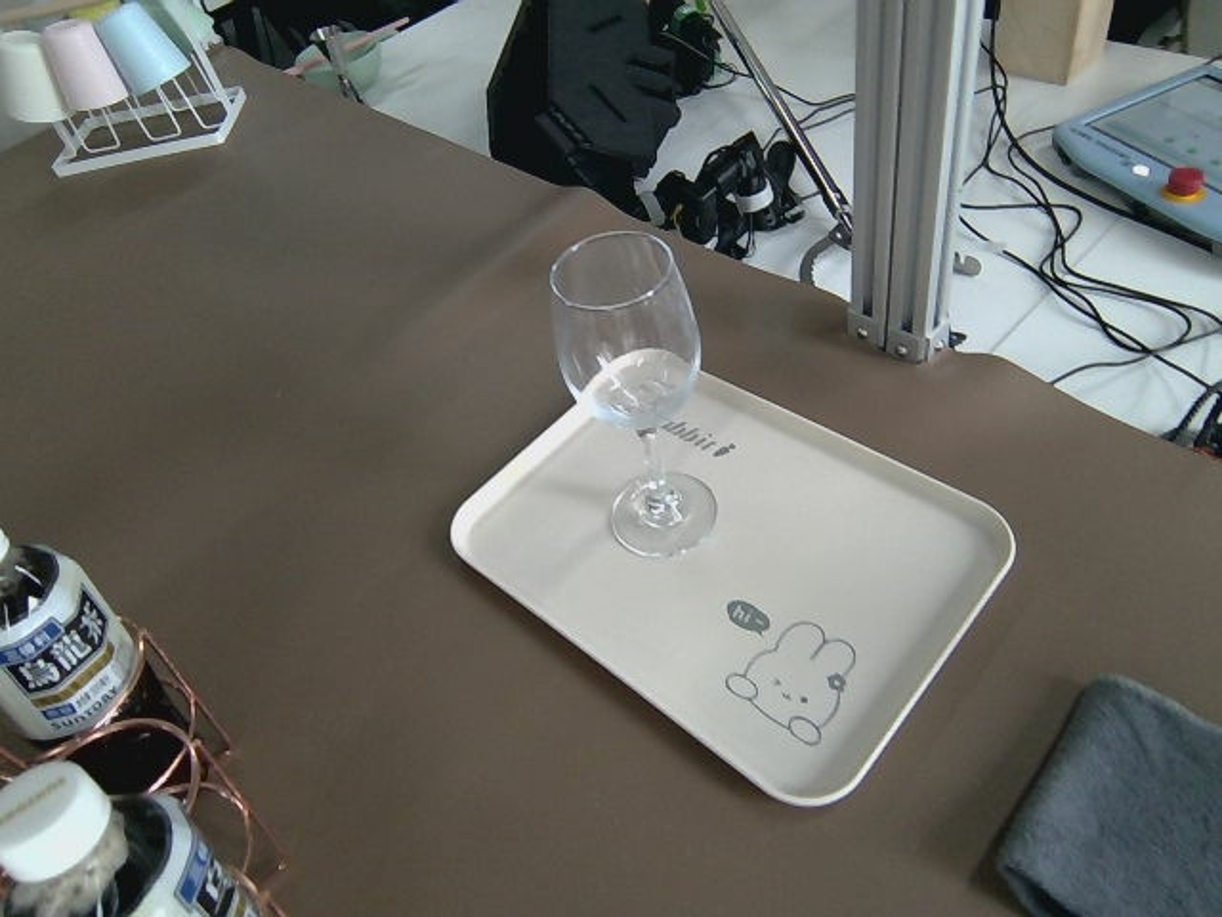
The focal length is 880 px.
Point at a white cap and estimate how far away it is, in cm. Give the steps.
Position in the image: (52, 807)
Endpoints: (55, 763), (55, 875)
Size in the image = 875 - 763 = 112 px
Physical size ~ 3.3 cm
Distance from the camera = focal length * physical size / size in the image = 880 * 3.3 / 112 = 25.9 cm
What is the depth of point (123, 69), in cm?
103.1
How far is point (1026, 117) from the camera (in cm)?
101.6
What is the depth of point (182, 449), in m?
0.72
